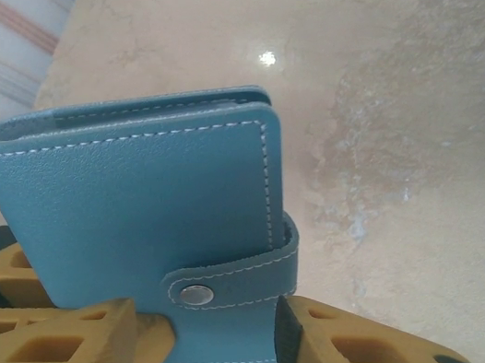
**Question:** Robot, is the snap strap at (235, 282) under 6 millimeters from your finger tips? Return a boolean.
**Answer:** false

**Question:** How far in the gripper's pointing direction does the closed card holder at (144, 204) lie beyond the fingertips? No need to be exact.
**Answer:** 1 centimeter forward.

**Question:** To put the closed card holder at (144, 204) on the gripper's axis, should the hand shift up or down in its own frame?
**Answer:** Move the gripper up.

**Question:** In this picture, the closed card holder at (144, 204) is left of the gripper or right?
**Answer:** Going by the photo, left.

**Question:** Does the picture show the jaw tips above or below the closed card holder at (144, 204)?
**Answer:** In the picture, the jaw tips are below the closed card holder at (144, 204).

